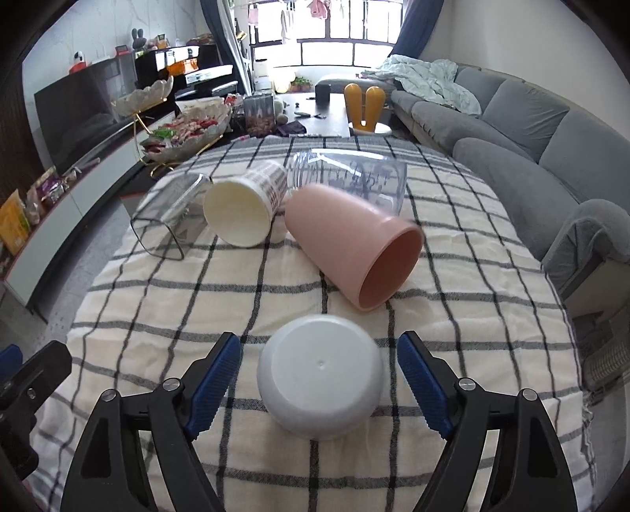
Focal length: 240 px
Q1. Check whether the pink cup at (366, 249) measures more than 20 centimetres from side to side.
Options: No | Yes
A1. No

